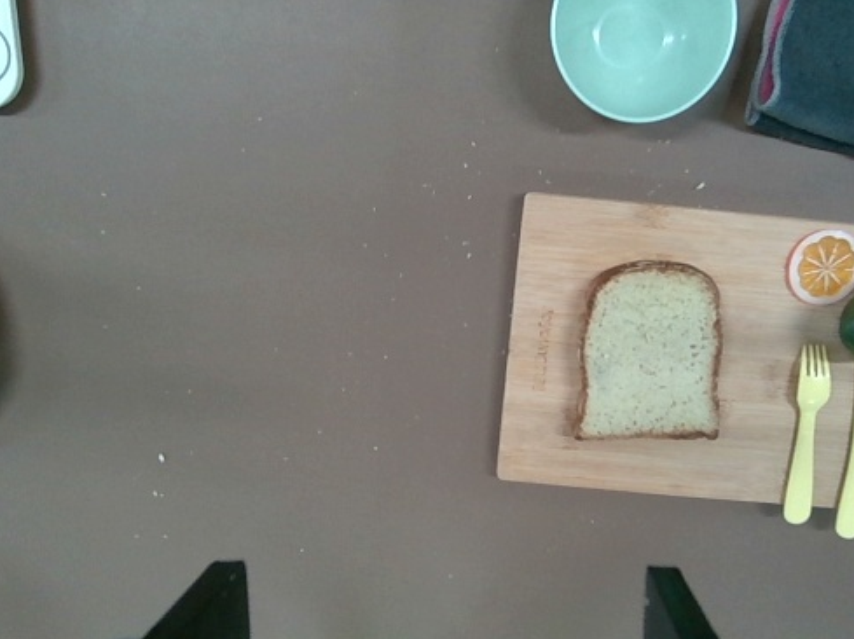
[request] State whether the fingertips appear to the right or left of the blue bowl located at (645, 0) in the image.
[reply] Left.
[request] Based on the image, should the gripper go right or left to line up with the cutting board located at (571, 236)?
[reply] Right.
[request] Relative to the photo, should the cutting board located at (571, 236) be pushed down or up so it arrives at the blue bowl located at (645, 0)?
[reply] Up.
